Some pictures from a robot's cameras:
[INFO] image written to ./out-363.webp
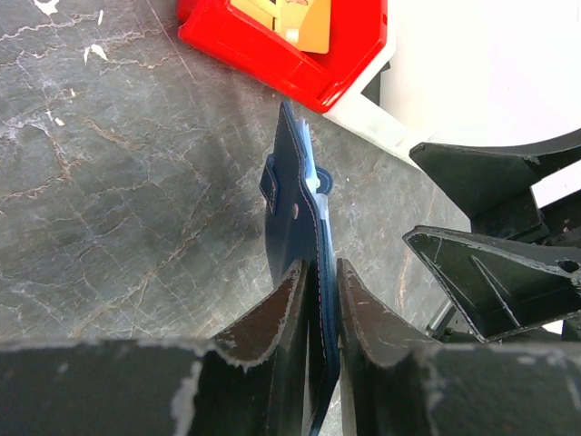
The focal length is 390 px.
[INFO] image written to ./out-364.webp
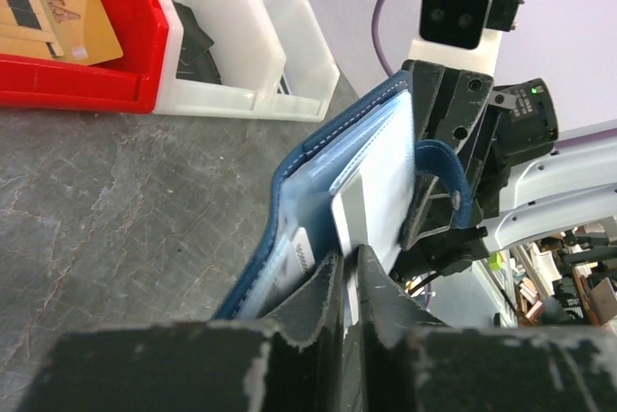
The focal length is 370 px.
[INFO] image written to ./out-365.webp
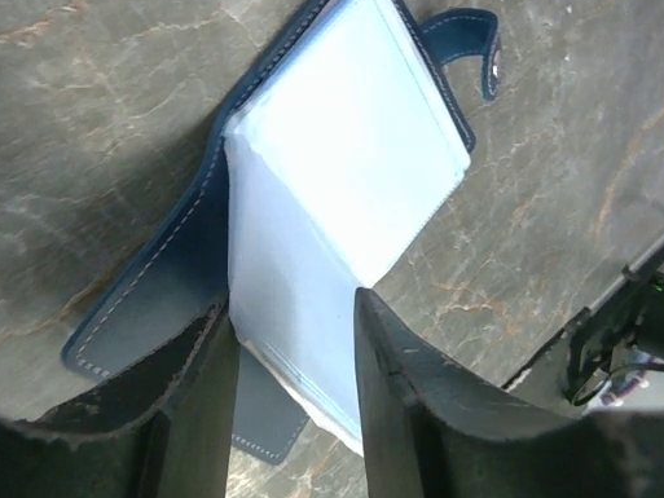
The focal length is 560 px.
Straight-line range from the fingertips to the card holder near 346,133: 6.8 cm.
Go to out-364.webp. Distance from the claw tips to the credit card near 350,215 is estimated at 2.3 cm.
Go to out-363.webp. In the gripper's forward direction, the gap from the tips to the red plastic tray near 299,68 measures 15.3 cm.
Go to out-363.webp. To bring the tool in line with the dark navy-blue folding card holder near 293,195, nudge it left.
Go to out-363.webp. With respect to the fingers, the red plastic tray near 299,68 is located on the left.
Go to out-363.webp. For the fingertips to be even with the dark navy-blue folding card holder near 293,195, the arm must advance 3.6 cm.
